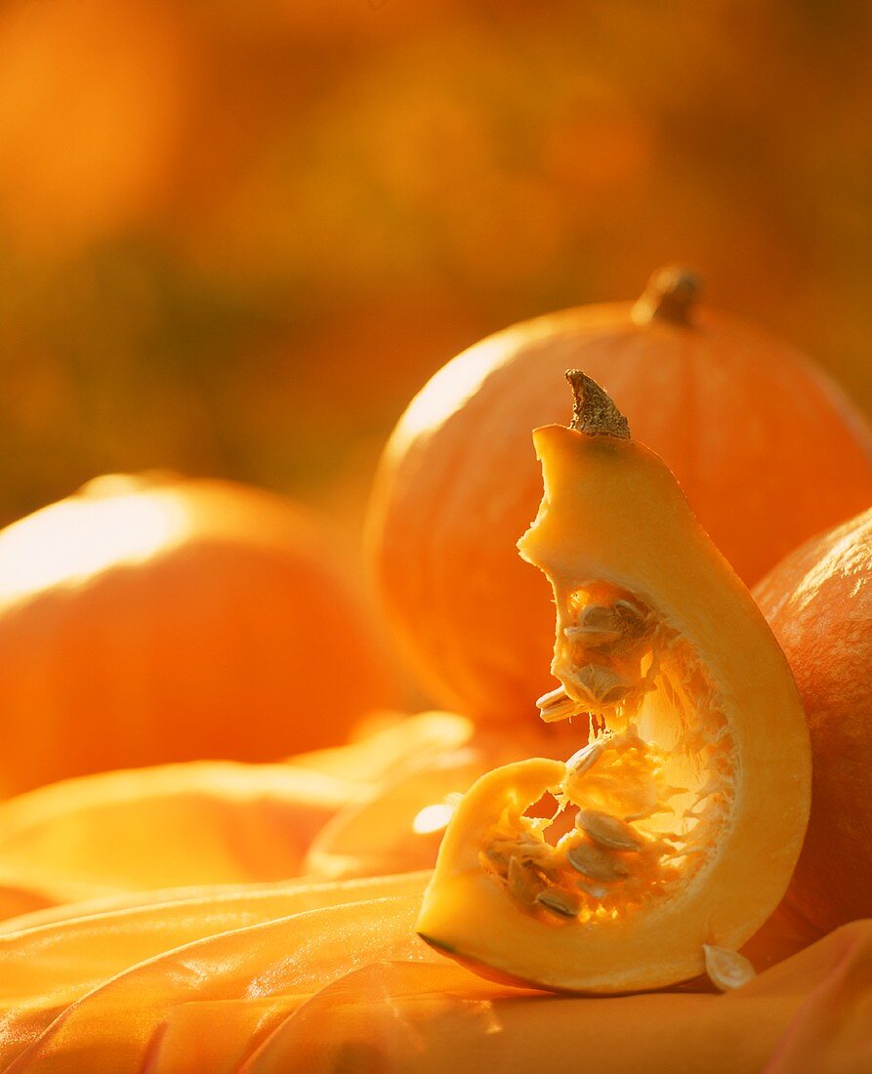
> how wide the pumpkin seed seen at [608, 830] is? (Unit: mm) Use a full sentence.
The width of the pumpkin seed seen at [608, 830] is 9 millimetres.
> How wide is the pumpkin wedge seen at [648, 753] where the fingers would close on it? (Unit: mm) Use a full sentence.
For the pumpkin wedge seen at [648, 753], the width is 96 millimetres.
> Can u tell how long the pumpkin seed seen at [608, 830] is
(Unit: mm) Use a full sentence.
At its longest, the pumpkin seed seen at [608, 830] measures roughly 21 millimetres.
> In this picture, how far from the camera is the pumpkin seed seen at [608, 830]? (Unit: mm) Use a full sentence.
The distance from the camera to the pumpkin seed seen at [608, 830] comes out to 613 millimetres.
